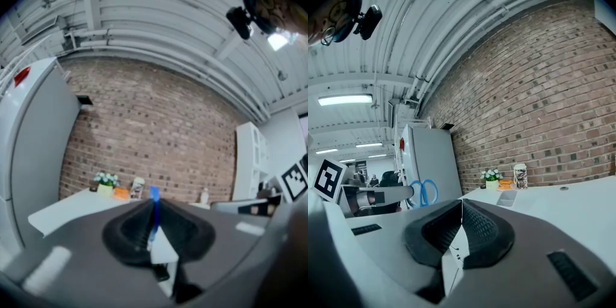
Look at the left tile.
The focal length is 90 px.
Q: Is the gap between the camera and the point at column 206, row 191 smaller than 60 cm? Answer yes or no.
A: no
Q: Please tell me the depth of the point at column 114, row 84 as seen from the camera. Answer in cm. Just the number.
A: 85.1
Q: From this vantage point, how far off is the point at column 73, row 166? Answer in cm. Just the number.
A: 68.7
Q: For the point at column 218, row 117 and the blue scissors near column 154, row 193, whose distance to the camera is larger?
A: point at column 218, row 117
